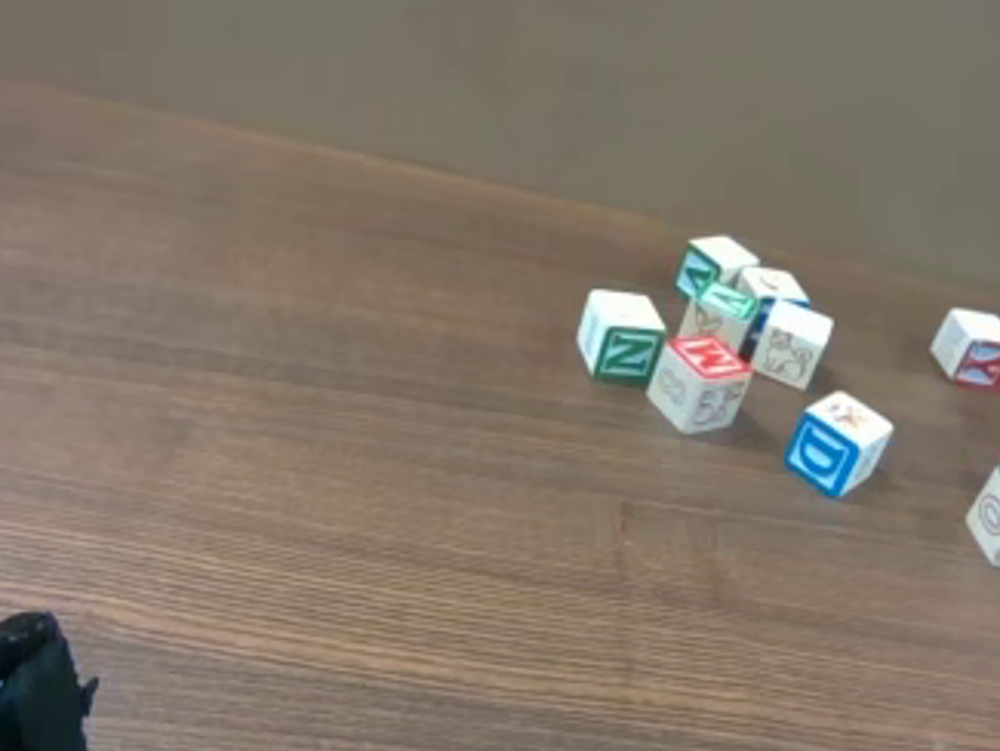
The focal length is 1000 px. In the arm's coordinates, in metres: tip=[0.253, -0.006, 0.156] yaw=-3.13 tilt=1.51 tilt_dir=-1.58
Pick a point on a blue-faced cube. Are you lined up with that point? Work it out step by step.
Blue-faced cube: pixel (841, 438)
Where the gripper would land if lowered vertically: below the picture
Offset right in the picture ≈ 0.153 m
Offset up in the picture ≈ 0.268 m
Picture right, in the arm's axes = (cos(yaw), sin(yaw)) = (cos(-3.13), sin(-3.13)) = (-1.000, -0.012)
Picture up, in the arm's axes = (-sin(yaw), cos(yaw)) = (0.012, -1.000)
Move = offset right × picture right + offset up × picture up = 0.153 × (-1.000, -0.012) + 0.268 × (0.012, -1.000) = (-0.150, -0.270) m
New position = tip + move = (0.253, -0.006) + (-0.150, -0.270) = (0.103, -0.276) m
Distance to move = √((-0.150)² + (-0.270)²) = 0.309 m
Lined up (within 0.02 m)? 0.309 ≥ 0.02, so no
